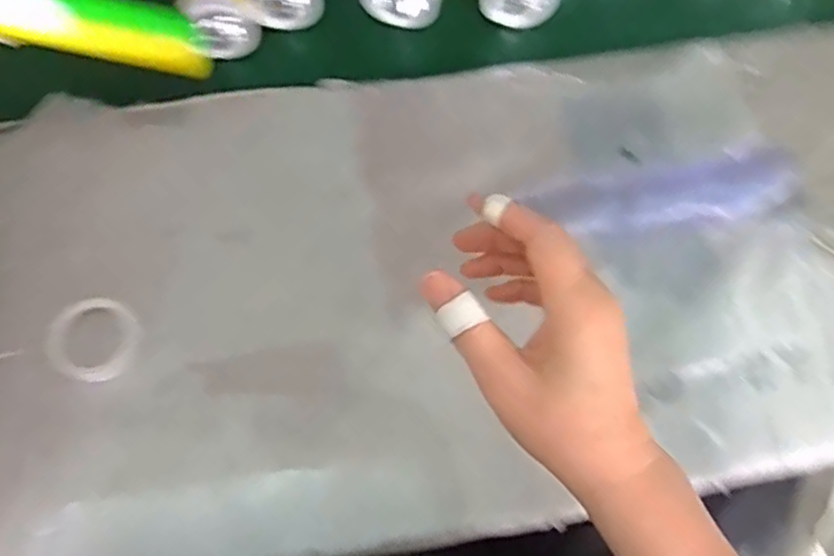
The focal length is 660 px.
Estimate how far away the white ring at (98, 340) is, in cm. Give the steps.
Endpoints: (45, 340), (140, 340)
Real size ≈ 6.2 cm
Size in the image = 140 − 45 = 95 px
Distance = focal length × real size / size in the image = 660 × 6.2 / 95 = 43.1 cm
